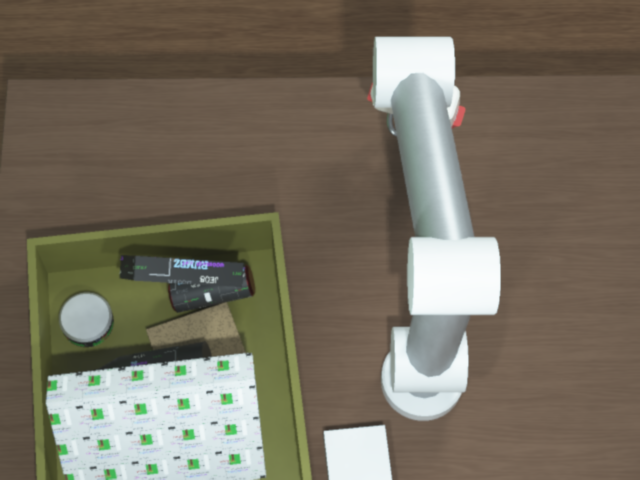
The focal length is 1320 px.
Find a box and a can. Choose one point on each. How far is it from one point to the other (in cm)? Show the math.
Box: at (181, 271), depth ≈ 198.7 cm
Can: at (209, 294), depth ≈ 211.3 cm
Offset across the image ≈ 5.1 cm
Depth offset = 211.3 − 198.7 = 12.6 cm
Total distance = √(offset across the image² + depth offset²) = √(5.1² + 12.6²) = 13.6 cm
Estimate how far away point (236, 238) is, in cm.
216.1
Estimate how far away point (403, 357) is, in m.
1.981
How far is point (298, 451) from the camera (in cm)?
201.3
